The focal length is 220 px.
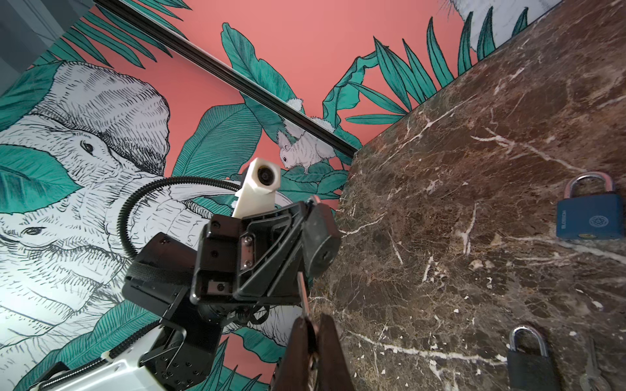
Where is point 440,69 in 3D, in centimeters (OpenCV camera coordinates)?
(29.6, -28.5, 50.1)

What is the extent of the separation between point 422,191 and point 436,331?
226 millimetres

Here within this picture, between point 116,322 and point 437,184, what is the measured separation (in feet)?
2.657

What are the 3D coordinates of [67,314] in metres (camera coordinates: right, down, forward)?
(-0.594, 0.255, 0.535)

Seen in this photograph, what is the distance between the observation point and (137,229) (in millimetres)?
606

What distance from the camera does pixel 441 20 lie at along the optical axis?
42.3 centimetres

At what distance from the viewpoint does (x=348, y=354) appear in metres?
0.417

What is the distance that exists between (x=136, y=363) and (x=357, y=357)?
326 mm

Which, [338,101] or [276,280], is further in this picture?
[338,101]

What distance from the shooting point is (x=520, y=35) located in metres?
0.362

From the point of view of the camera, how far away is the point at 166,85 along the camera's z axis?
2.275 ft

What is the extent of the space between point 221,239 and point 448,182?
1.181 feet

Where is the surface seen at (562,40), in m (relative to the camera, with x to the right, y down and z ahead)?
(0.337, -0.205, 0.295)

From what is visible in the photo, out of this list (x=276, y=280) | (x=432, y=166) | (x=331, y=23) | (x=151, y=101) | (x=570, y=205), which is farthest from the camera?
(x=151, y=101)

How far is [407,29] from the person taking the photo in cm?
46.0

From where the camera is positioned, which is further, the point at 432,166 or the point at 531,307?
the point at 432,166

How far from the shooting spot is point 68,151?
57.8cm

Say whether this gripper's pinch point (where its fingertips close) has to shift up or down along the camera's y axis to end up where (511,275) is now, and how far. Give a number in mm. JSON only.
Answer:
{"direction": "down", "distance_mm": 23}

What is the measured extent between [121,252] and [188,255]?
51.1cm

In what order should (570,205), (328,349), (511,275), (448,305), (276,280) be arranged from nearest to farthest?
(328,349), (276,280), (570,205), (511,275), (448,305)

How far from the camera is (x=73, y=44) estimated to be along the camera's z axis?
2.037 ft

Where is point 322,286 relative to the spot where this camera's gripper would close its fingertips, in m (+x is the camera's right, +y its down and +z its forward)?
(0.034, 0.173, 0.532)

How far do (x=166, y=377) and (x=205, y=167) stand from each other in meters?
0.567

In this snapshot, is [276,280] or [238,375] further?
[238,375]

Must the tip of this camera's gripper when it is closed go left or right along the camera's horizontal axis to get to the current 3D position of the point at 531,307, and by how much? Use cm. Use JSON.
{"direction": "right", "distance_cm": 21.5}

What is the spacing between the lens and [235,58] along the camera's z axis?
0.713 m

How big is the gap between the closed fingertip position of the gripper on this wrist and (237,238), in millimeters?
124
